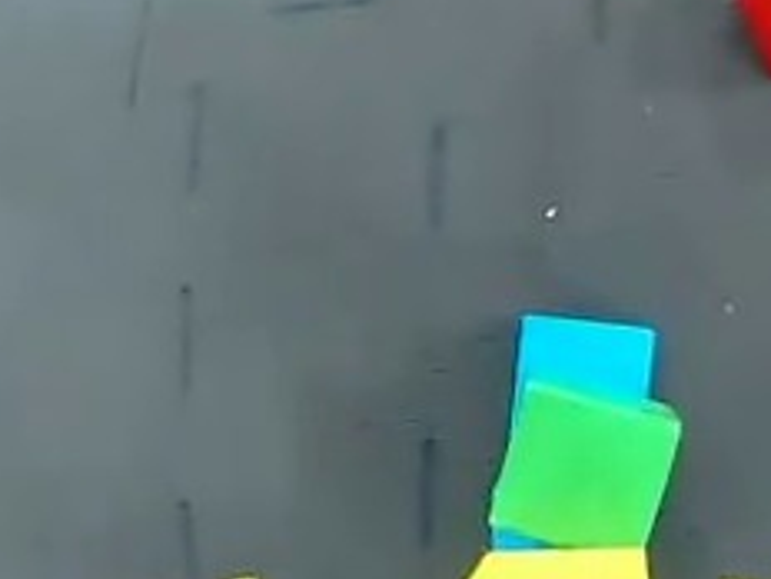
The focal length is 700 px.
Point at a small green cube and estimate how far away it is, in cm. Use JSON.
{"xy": [589, 460], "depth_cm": 12.6}
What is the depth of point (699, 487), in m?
0.18
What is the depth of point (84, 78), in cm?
22.2
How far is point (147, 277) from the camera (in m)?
0.21
